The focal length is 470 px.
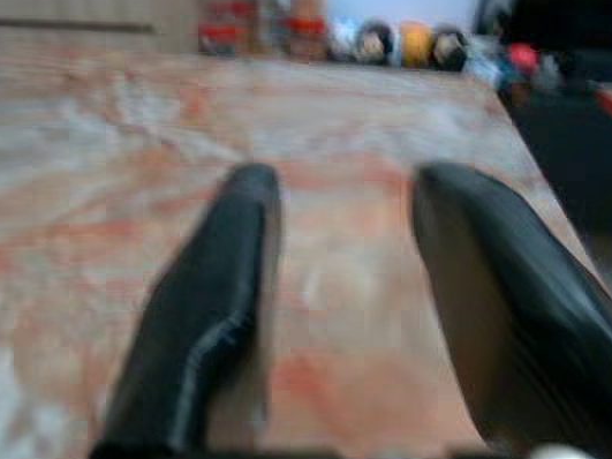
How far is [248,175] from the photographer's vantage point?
88 mm

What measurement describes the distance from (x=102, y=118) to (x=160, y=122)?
71 mm

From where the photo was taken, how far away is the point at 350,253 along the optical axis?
31.0cm

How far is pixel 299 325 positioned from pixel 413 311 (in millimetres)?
65

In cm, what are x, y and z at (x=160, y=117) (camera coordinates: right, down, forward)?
(-16.4, -12.7, 51.9)

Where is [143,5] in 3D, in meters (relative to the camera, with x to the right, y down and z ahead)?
(-0.364, -0.502, 1.016)

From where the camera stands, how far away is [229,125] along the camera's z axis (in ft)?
1.644

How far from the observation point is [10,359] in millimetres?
225

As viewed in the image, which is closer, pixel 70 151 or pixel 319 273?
pixel 319 273

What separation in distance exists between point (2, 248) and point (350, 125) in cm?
35.1

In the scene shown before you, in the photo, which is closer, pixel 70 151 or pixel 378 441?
pixel 378 441

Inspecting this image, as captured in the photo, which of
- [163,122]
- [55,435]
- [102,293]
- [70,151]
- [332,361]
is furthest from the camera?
[163,122]

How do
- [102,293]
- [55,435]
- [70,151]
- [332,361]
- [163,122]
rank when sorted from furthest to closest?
[163,122]
[70,151]
[102,293]
[332,361]
[55,435]

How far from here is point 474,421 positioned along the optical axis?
8.4 cm

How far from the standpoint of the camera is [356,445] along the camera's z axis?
196mm

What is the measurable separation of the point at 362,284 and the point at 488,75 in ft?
3.514

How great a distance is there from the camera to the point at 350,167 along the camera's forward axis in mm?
422

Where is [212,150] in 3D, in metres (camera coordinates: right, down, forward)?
(-0.089, -0.076, 0.443)

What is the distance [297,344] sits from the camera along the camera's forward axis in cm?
24.1

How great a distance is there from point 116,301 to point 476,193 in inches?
9.19

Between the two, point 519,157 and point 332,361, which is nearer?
point 332,361

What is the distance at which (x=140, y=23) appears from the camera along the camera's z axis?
1043 millimetres

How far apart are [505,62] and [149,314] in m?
1.360
